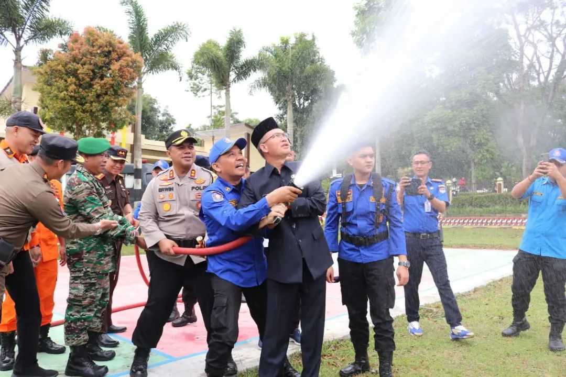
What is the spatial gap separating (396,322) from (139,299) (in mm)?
3892

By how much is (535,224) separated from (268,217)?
355cm

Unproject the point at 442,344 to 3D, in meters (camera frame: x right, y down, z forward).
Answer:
(1.74, 1.71, 4.79)

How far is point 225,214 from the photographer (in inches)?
127

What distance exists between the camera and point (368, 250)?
3.86 meters

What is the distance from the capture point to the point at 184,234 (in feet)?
13.0

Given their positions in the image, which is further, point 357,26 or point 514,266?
point 357,26

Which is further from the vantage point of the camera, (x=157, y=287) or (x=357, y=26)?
(x=357, y=26)

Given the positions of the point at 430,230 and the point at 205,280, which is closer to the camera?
the point at 205,280

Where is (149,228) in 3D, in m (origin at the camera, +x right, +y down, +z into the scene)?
(-1.18, 0.35, 3.88)

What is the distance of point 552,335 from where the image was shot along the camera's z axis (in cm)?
472

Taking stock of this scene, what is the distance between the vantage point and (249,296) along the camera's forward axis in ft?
11.7

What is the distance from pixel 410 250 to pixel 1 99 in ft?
58.0

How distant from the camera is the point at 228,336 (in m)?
3.24

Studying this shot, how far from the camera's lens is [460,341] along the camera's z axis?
16.0 feet

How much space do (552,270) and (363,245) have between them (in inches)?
96.5

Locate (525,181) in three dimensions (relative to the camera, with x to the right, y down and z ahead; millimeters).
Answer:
(2674, -78, 4820)

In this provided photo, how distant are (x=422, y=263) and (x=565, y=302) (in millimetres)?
1523

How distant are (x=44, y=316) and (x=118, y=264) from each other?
0.96m

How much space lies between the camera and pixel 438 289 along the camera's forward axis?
514cm

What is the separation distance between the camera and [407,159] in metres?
33.9

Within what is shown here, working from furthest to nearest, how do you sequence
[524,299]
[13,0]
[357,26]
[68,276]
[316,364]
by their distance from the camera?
[13,0] > [357,26] > [68,276] > [524,299] > [316,364]

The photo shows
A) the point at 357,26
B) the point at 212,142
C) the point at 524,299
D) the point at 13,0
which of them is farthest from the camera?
the point at 212,142
